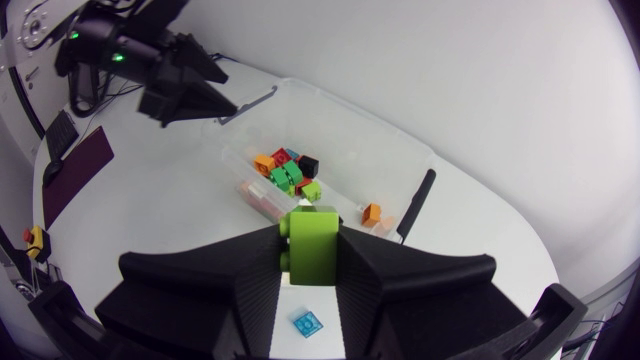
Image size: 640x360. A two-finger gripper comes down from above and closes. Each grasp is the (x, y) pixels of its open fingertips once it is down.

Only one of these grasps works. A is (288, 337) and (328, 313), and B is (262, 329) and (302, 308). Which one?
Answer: A

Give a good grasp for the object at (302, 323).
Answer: [[293, 334], [322, 314]]

